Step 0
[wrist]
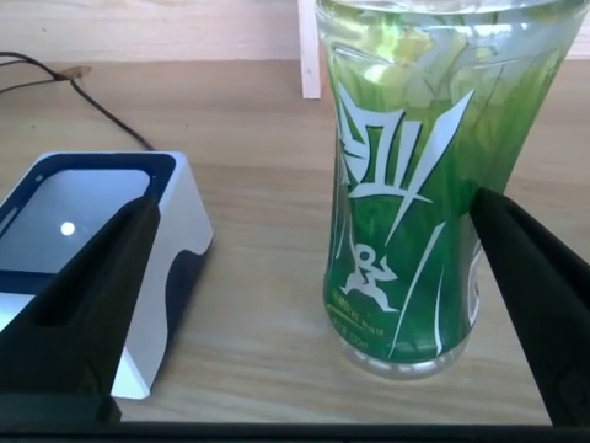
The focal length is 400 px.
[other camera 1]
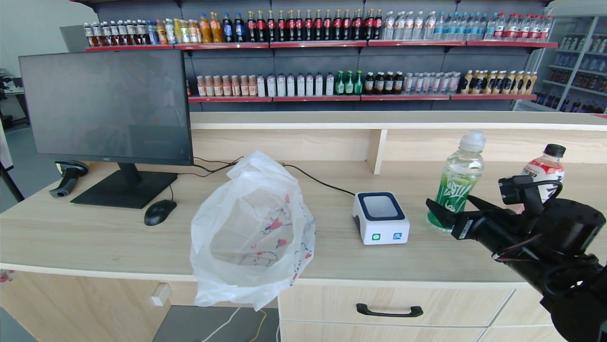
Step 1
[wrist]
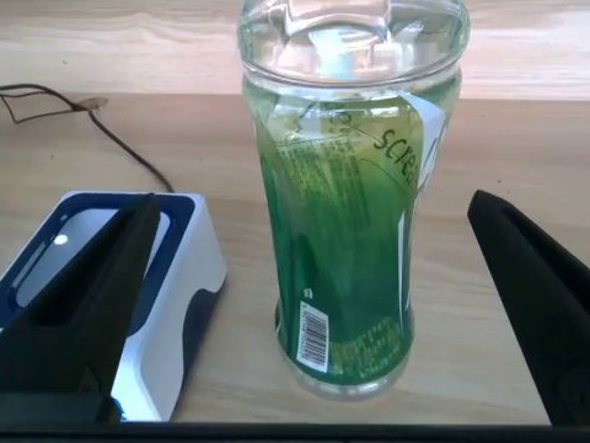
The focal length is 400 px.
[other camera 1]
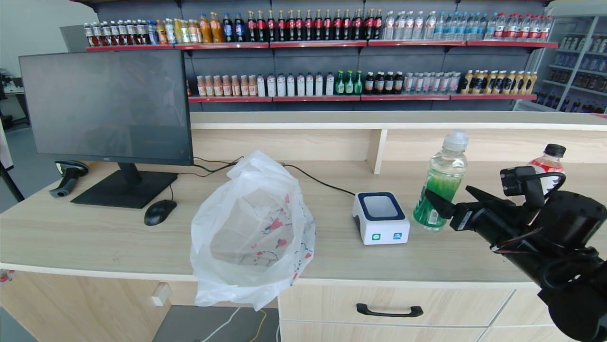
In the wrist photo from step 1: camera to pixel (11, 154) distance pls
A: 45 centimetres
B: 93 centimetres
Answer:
A: 45 centimetres
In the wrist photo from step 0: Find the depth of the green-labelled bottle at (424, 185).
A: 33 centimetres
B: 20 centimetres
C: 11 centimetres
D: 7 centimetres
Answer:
C: 11 centimetres
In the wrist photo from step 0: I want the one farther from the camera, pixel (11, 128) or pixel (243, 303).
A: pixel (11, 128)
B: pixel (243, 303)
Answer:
A: pixel (11, 128)
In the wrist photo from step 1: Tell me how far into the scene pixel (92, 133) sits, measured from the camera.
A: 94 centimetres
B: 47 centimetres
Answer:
B: 47 centimetres
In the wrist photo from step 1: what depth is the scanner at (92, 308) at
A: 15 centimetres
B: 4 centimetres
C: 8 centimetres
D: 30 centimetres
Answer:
C: 8 centimetres
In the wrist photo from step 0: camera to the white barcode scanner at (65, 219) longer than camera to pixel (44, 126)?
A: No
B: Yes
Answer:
A: No
